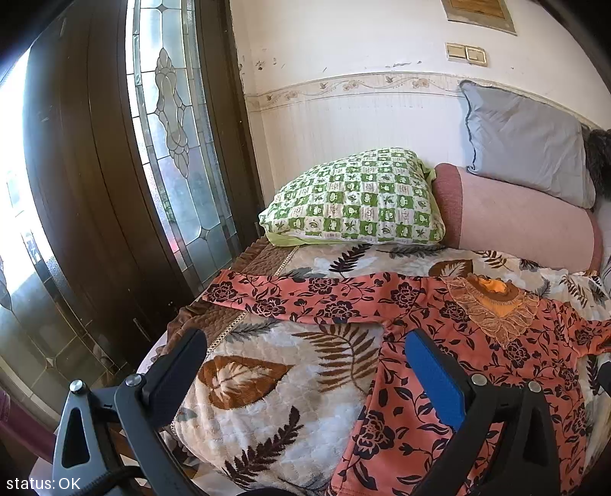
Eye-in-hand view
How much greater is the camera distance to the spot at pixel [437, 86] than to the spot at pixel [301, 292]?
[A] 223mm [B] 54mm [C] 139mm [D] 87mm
D
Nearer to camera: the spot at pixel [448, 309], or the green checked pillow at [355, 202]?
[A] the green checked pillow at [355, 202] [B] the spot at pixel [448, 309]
B
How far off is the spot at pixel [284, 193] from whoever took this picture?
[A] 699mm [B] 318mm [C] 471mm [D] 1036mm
A
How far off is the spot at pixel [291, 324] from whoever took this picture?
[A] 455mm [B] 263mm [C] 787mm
A
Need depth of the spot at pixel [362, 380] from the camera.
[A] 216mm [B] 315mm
B
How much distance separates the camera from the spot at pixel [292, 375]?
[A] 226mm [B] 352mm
B
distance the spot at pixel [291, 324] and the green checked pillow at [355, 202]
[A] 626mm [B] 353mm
B
